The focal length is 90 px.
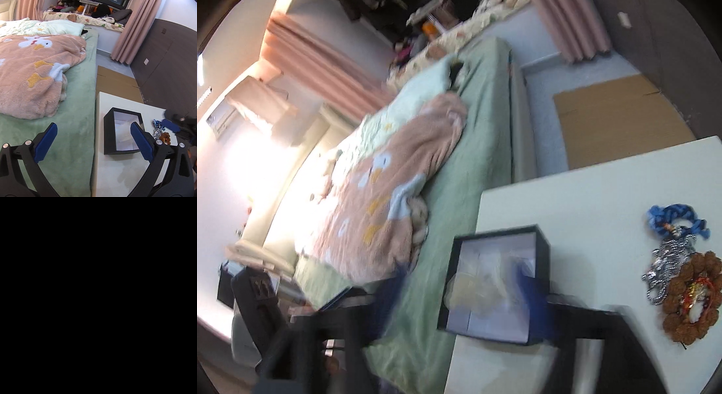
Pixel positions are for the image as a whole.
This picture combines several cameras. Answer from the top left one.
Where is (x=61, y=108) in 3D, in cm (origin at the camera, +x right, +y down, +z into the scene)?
(-10.9, 2.9, 26.0)

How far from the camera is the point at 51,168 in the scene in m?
0.146

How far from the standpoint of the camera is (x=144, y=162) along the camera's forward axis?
0.227 metres

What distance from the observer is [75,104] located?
28.8 cm

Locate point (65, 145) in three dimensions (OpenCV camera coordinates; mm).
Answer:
(-79, 116, 198)

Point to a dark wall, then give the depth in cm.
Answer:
(169, 68), 81.7 cm

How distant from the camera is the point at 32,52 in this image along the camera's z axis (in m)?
0.251

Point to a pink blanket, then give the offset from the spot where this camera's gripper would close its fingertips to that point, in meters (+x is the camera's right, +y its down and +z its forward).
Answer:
(22, 78), offset (-0.185, -0.082, 0.044)

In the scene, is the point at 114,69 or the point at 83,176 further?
the point at 114,69

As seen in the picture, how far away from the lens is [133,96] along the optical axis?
3.901 feet

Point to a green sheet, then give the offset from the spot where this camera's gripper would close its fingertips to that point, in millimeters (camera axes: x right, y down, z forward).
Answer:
[17, 136], offset (-198, 67, 26)

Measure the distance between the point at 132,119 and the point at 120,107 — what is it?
69 mm

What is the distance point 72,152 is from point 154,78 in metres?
1.256

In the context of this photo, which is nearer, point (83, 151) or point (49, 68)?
point (83, 151)

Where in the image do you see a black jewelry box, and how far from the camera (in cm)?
[123,133], 27.4 cm

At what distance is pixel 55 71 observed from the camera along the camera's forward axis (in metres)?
0.251

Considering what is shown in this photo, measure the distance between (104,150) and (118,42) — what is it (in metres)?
1.616

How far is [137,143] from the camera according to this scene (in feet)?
0.288

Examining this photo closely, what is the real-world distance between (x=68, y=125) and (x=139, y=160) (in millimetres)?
249

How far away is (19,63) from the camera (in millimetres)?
198

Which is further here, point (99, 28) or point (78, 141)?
point (99, 28)

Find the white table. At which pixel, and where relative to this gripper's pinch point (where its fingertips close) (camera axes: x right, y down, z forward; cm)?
[123, 174], offset (8.2, 17.8, 5.8)
